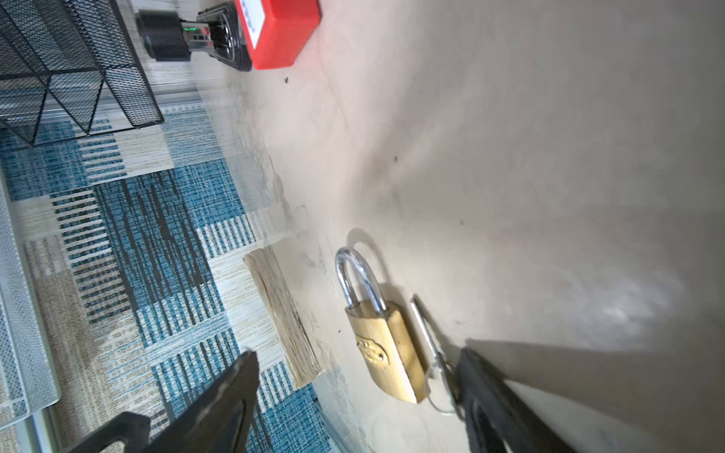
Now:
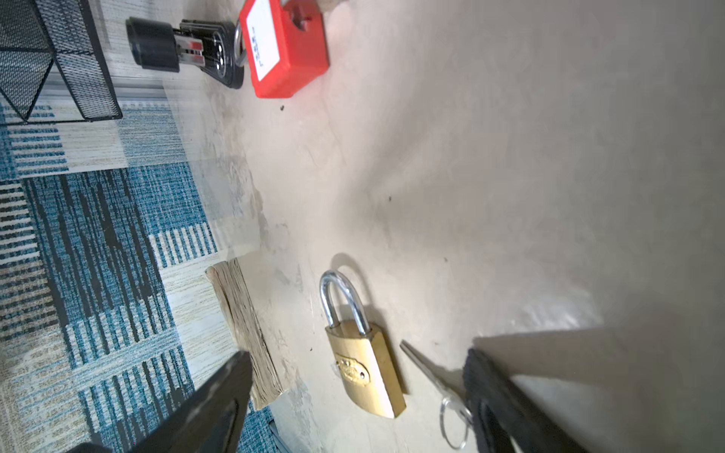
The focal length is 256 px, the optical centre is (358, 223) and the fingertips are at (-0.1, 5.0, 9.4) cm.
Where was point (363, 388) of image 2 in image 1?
[383, 370]
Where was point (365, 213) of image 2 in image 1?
[373, 181]
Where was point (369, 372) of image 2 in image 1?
[387, 353]
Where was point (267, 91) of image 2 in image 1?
[264, 60]
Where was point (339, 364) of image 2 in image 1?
[359, 345]
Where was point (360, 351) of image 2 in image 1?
[378, 331]
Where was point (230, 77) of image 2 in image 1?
[239, 59]
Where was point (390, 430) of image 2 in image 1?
[417, 415]
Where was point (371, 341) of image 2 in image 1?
[388, 321]
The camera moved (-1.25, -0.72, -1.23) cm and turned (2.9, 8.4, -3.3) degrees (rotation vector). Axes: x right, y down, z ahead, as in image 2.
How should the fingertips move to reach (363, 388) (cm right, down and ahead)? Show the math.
Same point in image 1: (383, 370)
Lens distortion: small
Corrected for the turn = (383, 370) rotated by (-2.9, -8.4, 3.3) degrees = (336, 388)
Disparity in x = 336 − 363 = -27 px
Pixels from centre = 336 − 358 = -22 px
Depth = (focal length × move right − pixels from centre × move ahead) / disparity = (256 × (-1.25) − (-22) × (-1.23)) / (-27) = (-320 − 27.06) / (-27) = -347.06 / (-27) = 12.9 cm
Right of the camera ≈ 0.2 cm
Down from the camera ≈ 7.8 cm
From the fingertips = (right, down, depth) − fingertips = (0.2, 7.8, 12.9) − (-0.1, 5.0, 9.4) = (0.3, 2.8, 3.5) cm
Between the fingers? no
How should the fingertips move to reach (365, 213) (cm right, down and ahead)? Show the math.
Same point in image 1: (373, 181)
Lens distortion: small
Corrected for the turn = (373, 181) rotated by (-2.9, -8.4, 3.3) degrees = (337, 194)
Disparity in x = 337 − 365 = -28 px
Pixels from centre = 337 − 358 = -21 px
Depth = (focal length × move right − pixels from centre × move ahead) / disparity = (256 × (-1.25) − (-21) × (-1.23)) / (-28) = (-320 − 25.83) / (-28) = -345.83 / (-28) = 12.4 cm
Right of the camera = (x − centre x) × depth / focal length = (365 − 358) × 12.4 / 256 = 0.3 cm
Down from the camera = (y − centre y) × depth / focal length = (213 − 223) × 12.4 / 256 = -0.5 cm
From the fingertips = (right, down, depth) − fingertips = (0.3, -0.5, 12.4) − (-0.1, 5.0, 9.4) = (0.4, -5.5, 3.0) cm
Between the fingers? no
